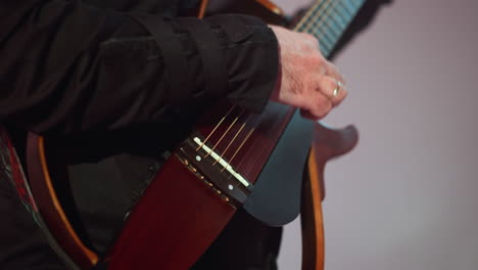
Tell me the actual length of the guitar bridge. ~8.7 centimetres.
